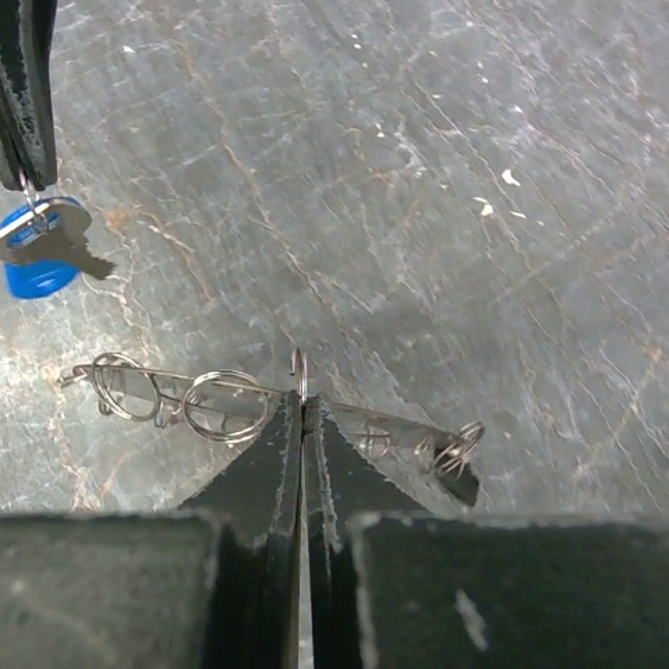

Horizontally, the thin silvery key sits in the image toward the left.
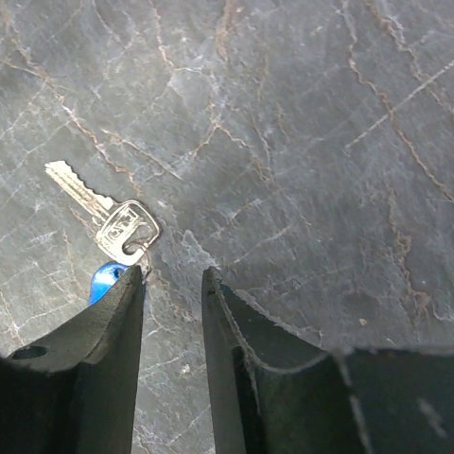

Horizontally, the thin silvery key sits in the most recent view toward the left.
